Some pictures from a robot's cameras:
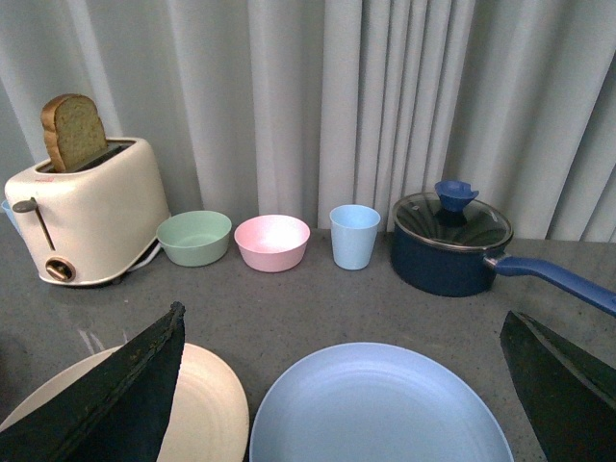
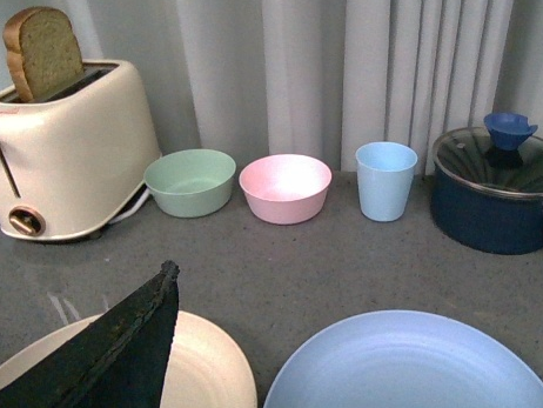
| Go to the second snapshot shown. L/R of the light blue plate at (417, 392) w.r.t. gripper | right |
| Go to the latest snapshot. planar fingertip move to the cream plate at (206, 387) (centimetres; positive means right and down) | -10.8, 26.4 |
